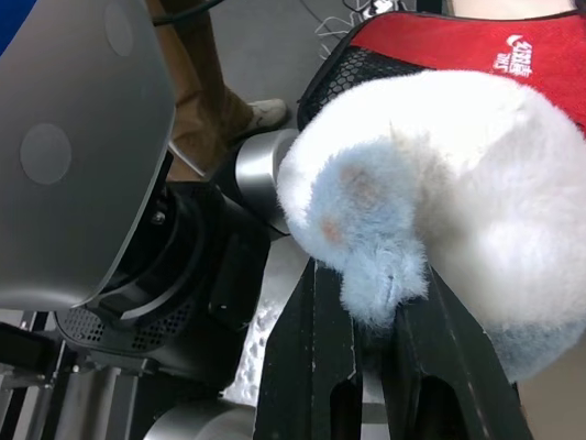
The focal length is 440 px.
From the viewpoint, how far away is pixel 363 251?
7.1 cm

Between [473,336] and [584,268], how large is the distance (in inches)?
1.45

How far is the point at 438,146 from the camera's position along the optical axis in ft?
0.271

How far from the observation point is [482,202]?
0.085 meters

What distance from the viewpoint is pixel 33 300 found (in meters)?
0.200

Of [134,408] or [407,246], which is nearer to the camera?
[407,246]

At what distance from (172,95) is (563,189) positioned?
248 mm

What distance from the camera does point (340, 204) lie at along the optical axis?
72 mm

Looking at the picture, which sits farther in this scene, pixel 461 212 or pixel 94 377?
pixel 94 377

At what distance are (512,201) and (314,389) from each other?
55 millimetres

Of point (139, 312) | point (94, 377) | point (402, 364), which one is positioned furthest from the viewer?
point (94, 377)

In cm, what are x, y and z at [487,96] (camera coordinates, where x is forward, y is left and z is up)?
(8.6, -4.0, 2.5)

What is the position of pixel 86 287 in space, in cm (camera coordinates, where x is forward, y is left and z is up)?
(21.7, 10.2, -3.3)

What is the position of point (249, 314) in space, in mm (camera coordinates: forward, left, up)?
(376, 38, -81)

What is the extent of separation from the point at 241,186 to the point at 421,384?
0.383 metres

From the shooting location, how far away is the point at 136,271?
0.296 meters

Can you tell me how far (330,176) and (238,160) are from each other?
1.237 ft

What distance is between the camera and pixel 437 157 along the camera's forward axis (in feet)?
0.269

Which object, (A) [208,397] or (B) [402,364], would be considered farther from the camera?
(A) [208,397]

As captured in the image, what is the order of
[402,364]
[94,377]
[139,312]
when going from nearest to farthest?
[402,364] < [139,312] < [94,377]

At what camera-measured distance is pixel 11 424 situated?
82.1 cm

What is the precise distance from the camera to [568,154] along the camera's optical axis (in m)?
0.086

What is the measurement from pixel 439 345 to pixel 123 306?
0.288 meters
